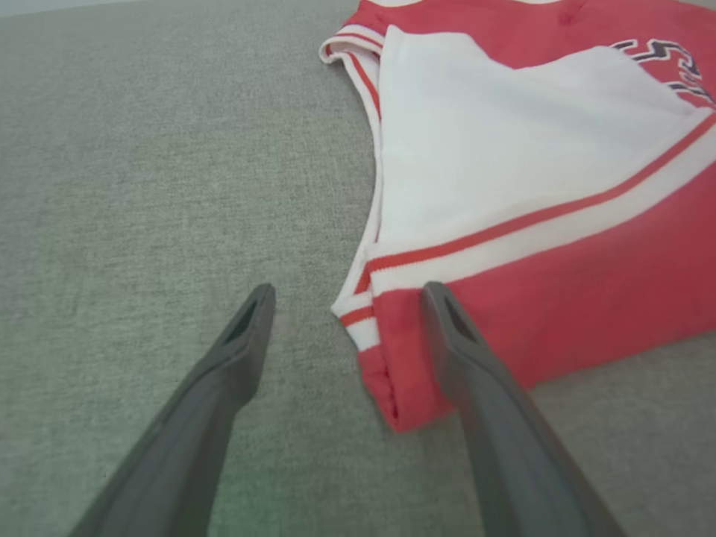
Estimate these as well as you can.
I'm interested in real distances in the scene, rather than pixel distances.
Please give distance of the point at (x=41, y=482) from the point at (x=327, y=143).
The direct distance between the point at (x=41, y=482) and the point at (x=327, y=143) works out to 5.8 inches.
I want to know how far the point at (x=664, y=438) is from the camera.
Looking through the camera, the point at (x=664, y=438) is about 3.9 inches away.
Of the two, the point at (x=507, y=277) and the point at (x=655, y=115), which one is farther back?
Checking the point at (x=507, y=277) against the point at (x=655, y=115), the farther from the camera turns out to be the point at (x=655, y=115).
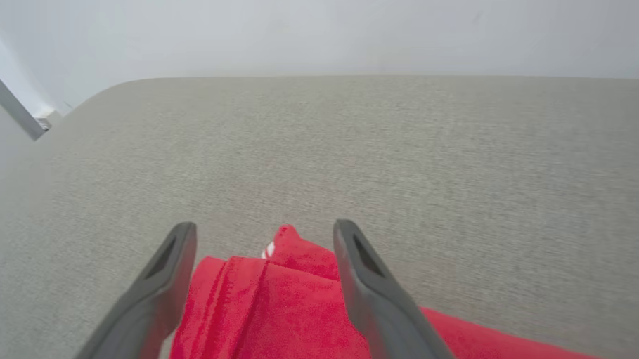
Please give distance of the point at (x=482, y=165) from the point at (x=495, y=124).
The direct distance between the point at (x=482, y=165) and the point at (x=495, y=124) works out to 2.1 inches.
I want to know how far the point at (x=482, y=165) is from the camera.
Looking through the camera, the point at (x=482, y=165) is about 10.3 inches away.
Of the two, the point at (x=495, y=124) and the point at (x=578, y=31), which one is farther back?
Checking the point at (x=495, y=124) against the point at (x=578, y=31), the farther from the camera turns out to be the point at (x=578, y=31).
